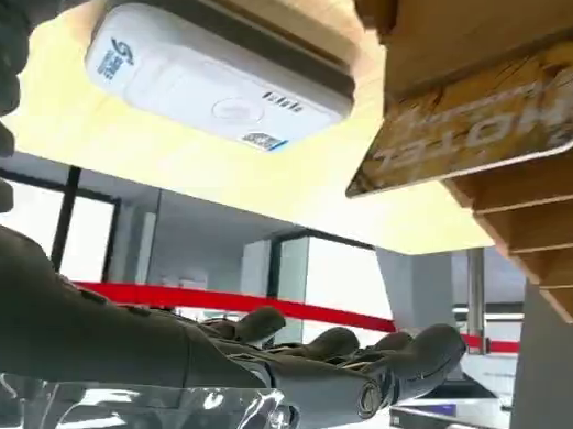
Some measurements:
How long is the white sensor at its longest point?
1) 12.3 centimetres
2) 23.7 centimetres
1
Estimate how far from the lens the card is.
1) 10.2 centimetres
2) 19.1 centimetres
1
